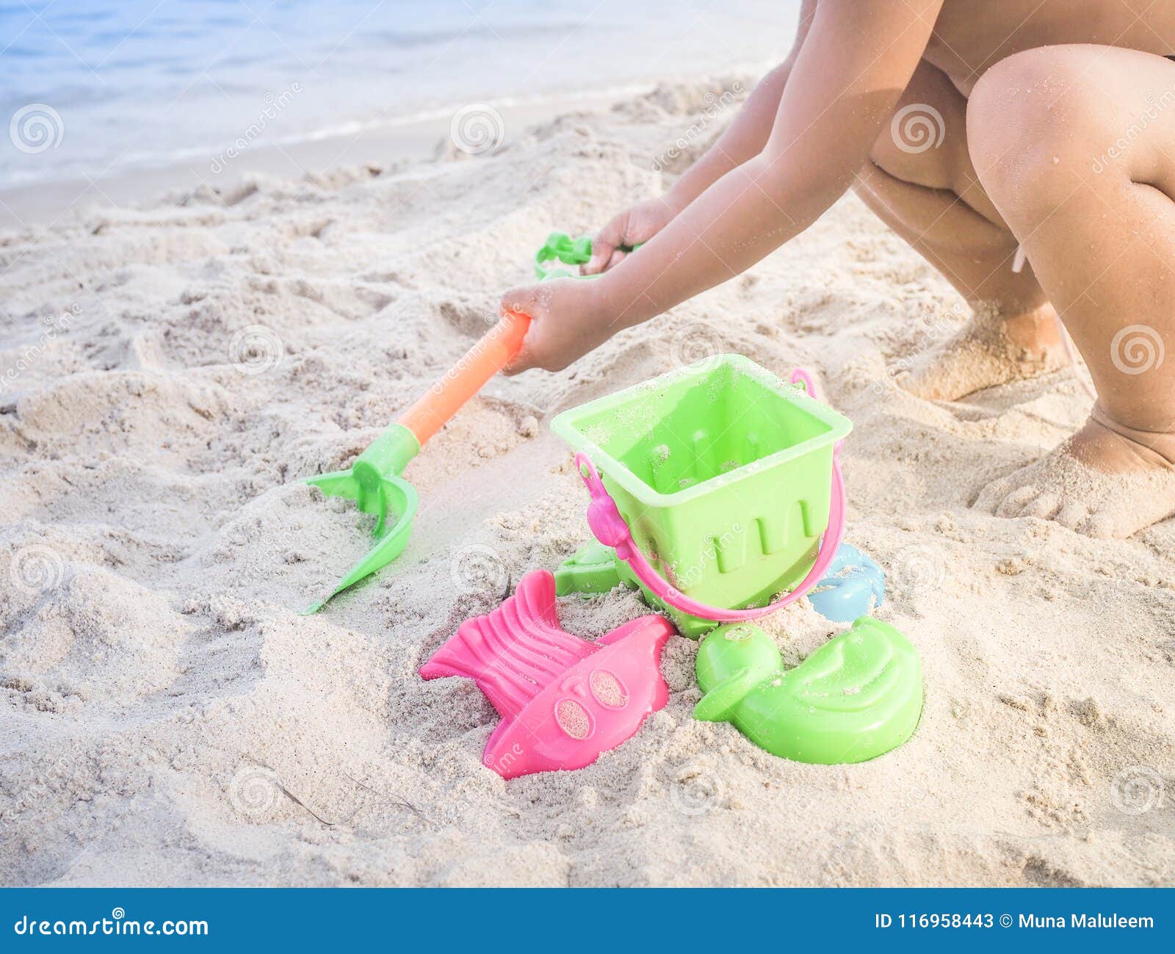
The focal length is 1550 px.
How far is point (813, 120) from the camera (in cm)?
81.0
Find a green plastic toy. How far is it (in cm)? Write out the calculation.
Position in the image: (407, 443)
Endpoints: (303, 612), (508, 311)
Size in the image = √((508 − 303)² + (612 − 311)²) = 364 px
Real size ≈ 21.5 cm
Distance = focal length × real size / size in the image = 1550 × 21.5 / 364 = 91.6 cm
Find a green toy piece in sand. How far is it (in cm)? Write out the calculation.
Position in the image: (814, 691)
Endpoints: (698, 684), (922, 700)
Size in the image = √((922 − 698)² + (700 − 684)²) = 225 px
Real size ≈ 10.3 cm
Distance = focal length × real size / size in the image = 1550 × 10.3 / 225 = 71.0 cm
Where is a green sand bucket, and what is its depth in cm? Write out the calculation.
Position in the image: (709, 482)
Endpoints: (561, 569), (831, 463)
Size in the image = √((831 − 561)² + (569 − 463)²) = 290 px
Real size ≈ 14.3 cm
Distance = focal length × real size / size in the image = 1550 × 14.3 / 290 = 76.4 cm
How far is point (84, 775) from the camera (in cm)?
70.5
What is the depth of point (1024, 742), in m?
0.72
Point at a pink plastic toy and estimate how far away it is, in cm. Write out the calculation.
Position in the image: (556, 681)
Endpoints: (429, 659), (667, 699)
Size in the image = √((667 − 429)² + (699 − 659)²) = 241 px
Real size ≈ 11.5 cm
Distance = focal length × real size / size in the image = 1550 × 11.5 / 241 = 74.0 cm
